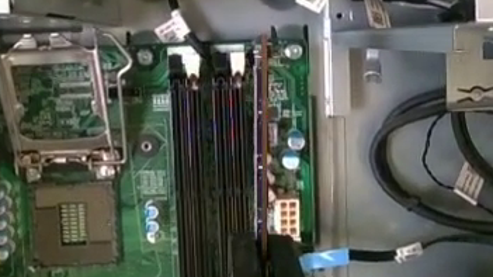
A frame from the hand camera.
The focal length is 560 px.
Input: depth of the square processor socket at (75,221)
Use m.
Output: 0.273
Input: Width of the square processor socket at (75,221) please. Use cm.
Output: 4.0
